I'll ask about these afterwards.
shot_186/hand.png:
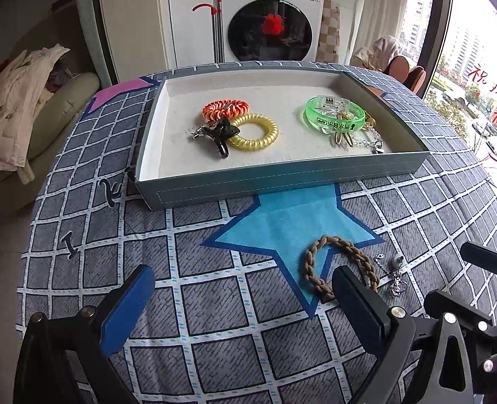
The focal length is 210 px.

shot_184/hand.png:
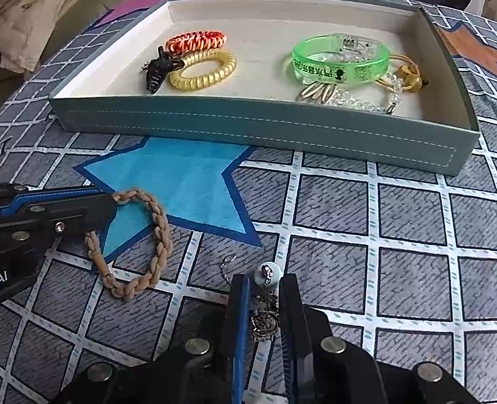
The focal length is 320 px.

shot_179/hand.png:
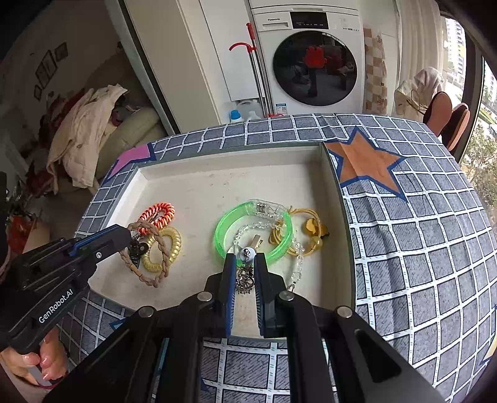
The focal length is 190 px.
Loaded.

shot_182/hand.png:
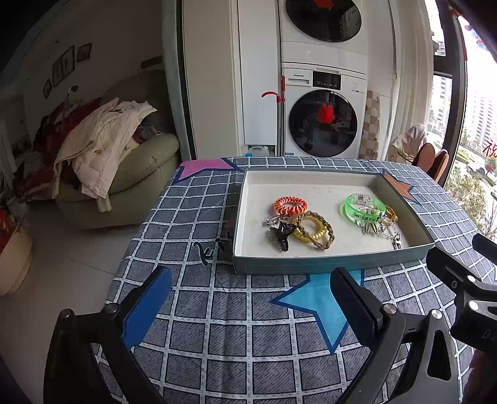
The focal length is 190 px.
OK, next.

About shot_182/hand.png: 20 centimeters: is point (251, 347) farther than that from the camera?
no
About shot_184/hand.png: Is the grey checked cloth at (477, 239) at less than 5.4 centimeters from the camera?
no
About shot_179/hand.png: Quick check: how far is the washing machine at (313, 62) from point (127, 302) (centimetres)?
approx. 121.0 centimeters
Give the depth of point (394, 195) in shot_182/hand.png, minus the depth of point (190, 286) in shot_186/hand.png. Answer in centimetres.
16.4 centimeters
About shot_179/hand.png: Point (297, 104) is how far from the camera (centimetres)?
approx. 100.6 centimeters
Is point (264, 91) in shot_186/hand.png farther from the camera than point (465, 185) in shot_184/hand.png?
yes
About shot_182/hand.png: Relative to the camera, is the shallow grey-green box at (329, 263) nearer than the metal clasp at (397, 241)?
yes
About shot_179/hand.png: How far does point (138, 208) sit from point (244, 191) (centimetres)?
approx. 17.0 centimeters
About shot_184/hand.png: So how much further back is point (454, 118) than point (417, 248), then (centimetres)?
approx. 2.9 centimeters
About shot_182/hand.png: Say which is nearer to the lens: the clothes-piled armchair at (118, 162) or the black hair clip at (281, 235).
the black hair clip
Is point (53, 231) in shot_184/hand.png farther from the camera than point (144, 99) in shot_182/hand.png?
no
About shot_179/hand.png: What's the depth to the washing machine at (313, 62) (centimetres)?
approx. 75.4 centimeters
